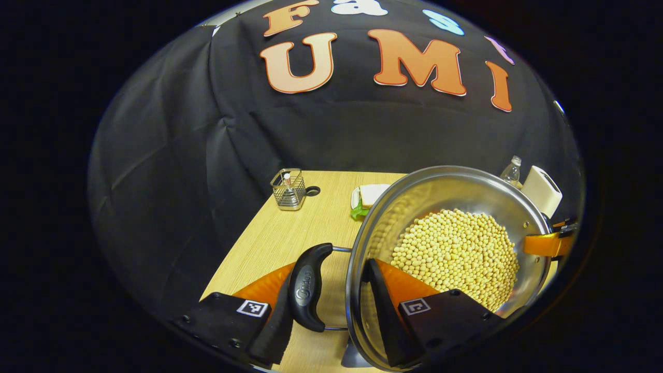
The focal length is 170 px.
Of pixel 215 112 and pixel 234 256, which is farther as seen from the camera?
pixel 215 112

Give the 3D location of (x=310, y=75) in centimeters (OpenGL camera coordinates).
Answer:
(-7.5, 44.5, -44.5)

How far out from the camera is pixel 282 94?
1.671ft

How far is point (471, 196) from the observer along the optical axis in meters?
0.175

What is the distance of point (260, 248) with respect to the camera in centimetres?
34.1

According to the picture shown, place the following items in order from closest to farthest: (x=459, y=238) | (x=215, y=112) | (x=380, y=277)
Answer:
(x=380, y=277), (x=459, y=238), (x=215, y=112)

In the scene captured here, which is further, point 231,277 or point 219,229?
point 219,229

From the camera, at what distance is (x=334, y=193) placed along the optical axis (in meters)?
0.521

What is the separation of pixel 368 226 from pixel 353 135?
0.520m

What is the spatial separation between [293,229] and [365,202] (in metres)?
0.199

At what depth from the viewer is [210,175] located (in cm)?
59.4

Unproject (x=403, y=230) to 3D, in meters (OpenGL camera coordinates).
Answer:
(0.092, -0.062, -0.187)

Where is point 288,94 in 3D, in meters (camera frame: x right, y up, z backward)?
(-0.159, 0.394, -0.506)

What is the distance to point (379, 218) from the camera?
0.141 meters

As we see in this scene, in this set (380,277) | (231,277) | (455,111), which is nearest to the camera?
(380,277)

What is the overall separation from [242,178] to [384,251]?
2.626 feet

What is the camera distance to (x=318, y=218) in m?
0.427

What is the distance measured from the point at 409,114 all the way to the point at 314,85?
34.8cm

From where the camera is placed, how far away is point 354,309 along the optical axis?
80 millimetres

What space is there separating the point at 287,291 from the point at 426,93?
634 millimetres

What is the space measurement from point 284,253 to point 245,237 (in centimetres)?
12.7

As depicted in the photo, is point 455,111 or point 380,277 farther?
point 455,111

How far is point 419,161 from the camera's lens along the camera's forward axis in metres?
0.586
